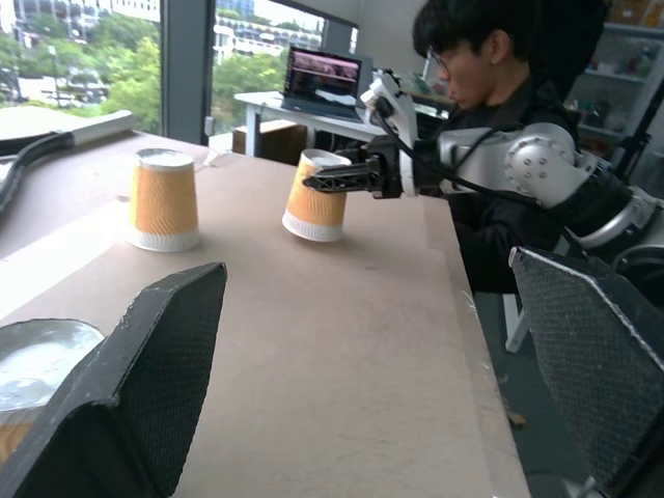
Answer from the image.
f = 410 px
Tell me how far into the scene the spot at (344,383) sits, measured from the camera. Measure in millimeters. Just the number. 287
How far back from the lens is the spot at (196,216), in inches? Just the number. 16.3
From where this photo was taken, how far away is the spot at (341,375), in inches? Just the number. 11.6
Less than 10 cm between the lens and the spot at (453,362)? No
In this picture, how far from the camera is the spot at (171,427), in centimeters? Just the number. 7.0
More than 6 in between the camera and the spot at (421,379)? Yes
